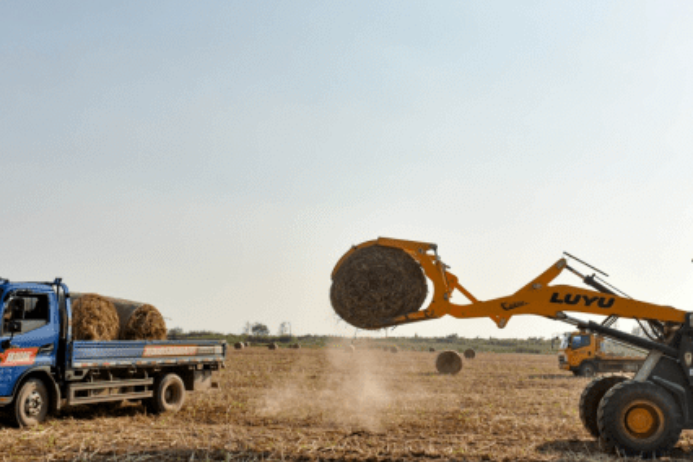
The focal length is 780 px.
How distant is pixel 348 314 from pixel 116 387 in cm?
602

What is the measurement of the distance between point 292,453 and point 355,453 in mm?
901

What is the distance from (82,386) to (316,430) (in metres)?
4.59

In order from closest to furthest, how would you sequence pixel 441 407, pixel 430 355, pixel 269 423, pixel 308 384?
pixel 269 423
pixel 441 407
pixel 308 384
pixel 430 355

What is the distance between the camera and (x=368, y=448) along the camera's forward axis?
38.0 feet

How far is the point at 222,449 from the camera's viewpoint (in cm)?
1111

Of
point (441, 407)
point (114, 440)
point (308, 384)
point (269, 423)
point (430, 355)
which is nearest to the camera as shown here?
point (114, 440)

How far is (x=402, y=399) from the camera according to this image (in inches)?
776

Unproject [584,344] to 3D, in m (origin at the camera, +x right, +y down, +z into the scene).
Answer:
(9.66, 4.61, 31.78)

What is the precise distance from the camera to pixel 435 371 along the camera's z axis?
108ft

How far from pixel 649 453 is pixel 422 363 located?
28.1 m

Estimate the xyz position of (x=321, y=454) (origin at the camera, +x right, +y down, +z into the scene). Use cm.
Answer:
(-35, 314, 1090)

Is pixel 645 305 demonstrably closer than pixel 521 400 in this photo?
Yes

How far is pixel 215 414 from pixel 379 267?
5.94 m

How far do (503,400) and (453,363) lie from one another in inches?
505

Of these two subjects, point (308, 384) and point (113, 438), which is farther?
point (308, 384)

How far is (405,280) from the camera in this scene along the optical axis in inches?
478

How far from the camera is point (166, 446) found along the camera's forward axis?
1143cm

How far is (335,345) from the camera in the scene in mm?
19128

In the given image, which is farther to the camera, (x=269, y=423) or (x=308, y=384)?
(x=308, y=384)

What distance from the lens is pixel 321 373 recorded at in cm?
2857

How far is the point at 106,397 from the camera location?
15.1 m

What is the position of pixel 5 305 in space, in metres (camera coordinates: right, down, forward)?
(-5.82, 1.27, 13.29)
